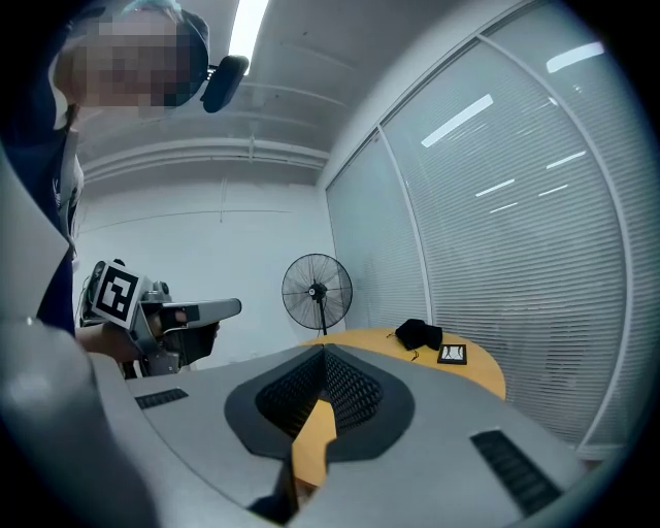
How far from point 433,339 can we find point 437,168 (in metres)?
0.967

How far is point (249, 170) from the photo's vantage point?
71.93 inches

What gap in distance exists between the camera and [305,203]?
6.910 feet

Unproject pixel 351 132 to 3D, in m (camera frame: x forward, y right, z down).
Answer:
(1.389, 0.239, -1.459)

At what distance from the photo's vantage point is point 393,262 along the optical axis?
115.7 centimetres

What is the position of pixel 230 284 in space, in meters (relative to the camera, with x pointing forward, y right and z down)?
(1.512, -1.068, 0.200)

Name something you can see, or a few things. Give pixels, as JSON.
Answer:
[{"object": "desk", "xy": [472, 364]}]

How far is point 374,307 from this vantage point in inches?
54.00

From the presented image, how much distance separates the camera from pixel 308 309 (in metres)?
1.571

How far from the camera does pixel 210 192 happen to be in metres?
1.554

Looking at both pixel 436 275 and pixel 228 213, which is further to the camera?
pixel 228 213

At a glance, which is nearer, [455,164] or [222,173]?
[455,164]

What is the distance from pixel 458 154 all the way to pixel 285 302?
69.47 inches

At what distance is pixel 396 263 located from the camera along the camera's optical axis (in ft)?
3.716

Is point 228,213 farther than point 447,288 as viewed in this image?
Yes

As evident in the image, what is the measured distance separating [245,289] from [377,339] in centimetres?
141.3

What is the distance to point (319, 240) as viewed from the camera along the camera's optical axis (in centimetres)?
204.2

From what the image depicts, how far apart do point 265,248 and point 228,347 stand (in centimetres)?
118.2
